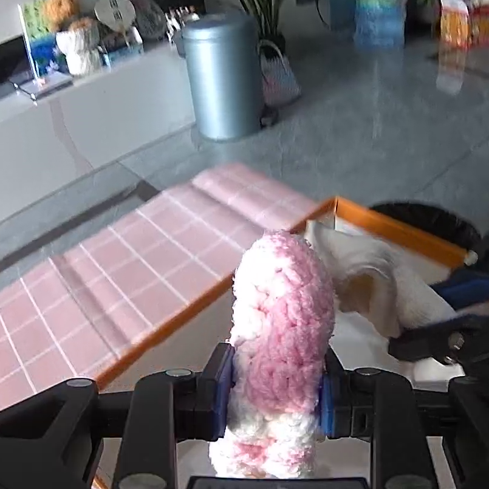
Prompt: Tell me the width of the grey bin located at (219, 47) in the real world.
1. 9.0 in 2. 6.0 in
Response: 1.

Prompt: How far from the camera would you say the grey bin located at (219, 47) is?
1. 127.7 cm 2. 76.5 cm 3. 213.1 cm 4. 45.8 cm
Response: 1.

